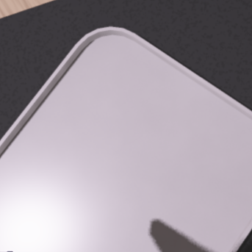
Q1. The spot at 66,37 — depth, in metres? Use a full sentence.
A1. In this image, the depth of the spot at 66,37 is roughly 0.286 m.

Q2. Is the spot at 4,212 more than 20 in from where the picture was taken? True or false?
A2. false

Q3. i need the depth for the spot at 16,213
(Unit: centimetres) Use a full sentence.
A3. In this image, the depth of the spot at 16,213 is roughly 26.4 cm.

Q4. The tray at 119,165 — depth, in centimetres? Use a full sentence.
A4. In this image, the depth of the tray at 119,165 is roughly 26.1 cm.

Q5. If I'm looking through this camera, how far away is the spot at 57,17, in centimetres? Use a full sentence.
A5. The camera sees the spot at 57,17 at a depth of 29.0 cm.

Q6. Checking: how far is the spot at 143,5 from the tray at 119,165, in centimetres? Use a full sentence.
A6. The estimated distance from the tray at 119,165 to the spot at 143,5 is 11.3 cm.

